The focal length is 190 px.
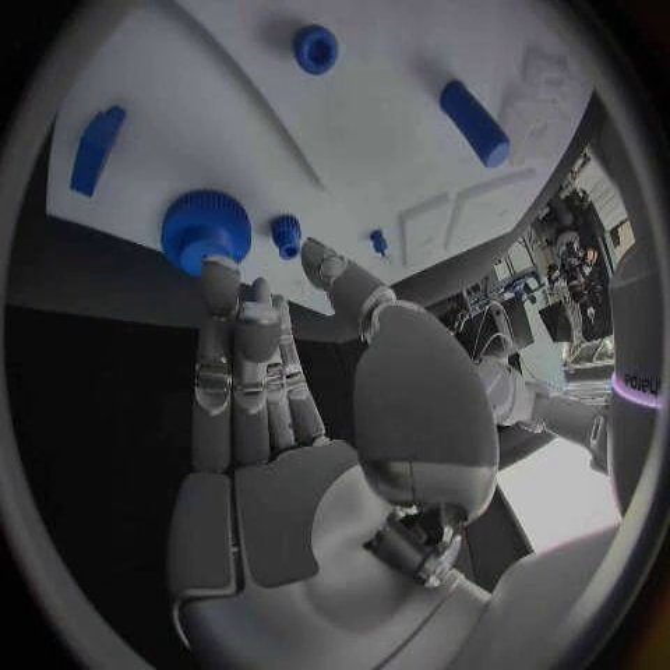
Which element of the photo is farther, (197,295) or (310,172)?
(197,295)

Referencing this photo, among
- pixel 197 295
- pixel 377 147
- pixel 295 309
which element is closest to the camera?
pixel 377 147

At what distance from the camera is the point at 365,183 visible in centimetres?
11.4

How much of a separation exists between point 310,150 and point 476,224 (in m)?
0.230

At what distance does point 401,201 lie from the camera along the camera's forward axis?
0.460 feet

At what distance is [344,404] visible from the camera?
1.457 m

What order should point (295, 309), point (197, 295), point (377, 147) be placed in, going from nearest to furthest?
1. point (377, 147)
2. point (197, 295)
3. point (295, 309)

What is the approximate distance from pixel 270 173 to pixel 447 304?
161.3cm

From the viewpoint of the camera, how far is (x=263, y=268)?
0.169 meters

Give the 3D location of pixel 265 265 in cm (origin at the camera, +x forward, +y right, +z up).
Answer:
(16.8, -6.1, 5.2)

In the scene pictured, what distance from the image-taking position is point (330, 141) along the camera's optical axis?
0.257 feet

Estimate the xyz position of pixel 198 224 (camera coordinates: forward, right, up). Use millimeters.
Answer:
(84, -74, 50)

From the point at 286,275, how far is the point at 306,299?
0.240 feet

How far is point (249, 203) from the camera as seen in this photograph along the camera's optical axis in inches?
4.01

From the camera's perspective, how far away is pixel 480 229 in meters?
0.200

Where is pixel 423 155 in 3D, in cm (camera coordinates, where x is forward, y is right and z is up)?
(9.6, 6.3, 9.7)

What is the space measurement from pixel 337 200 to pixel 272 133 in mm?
63

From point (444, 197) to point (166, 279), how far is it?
26.7 cm

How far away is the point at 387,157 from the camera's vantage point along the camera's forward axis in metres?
0.094

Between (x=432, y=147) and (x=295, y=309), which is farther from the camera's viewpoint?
(x=295, y=309)

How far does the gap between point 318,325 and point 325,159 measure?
349mm

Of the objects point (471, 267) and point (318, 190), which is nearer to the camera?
point (318, 190)

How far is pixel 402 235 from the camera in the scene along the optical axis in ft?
0.601
